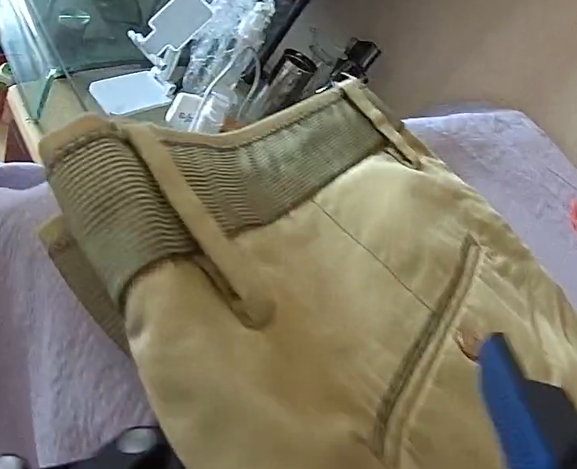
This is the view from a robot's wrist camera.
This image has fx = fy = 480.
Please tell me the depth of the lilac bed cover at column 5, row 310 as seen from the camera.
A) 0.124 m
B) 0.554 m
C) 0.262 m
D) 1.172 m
A
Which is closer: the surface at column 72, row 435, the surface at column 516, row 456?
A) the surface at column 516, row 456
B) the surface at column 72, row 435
A
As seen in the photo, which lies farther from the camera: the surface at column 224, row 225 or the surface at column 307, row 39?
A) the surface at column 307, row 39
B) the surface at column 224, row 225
A
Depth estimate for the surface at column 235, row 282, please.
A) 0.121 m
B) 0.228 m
A
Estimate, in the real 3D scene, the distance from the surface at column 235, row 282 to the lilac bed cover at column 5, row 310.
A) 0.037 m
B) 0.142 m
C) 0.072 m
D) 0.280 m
C
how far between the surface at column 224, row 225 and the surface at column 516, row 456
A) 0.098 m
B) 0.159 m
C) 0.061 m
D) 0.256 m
A
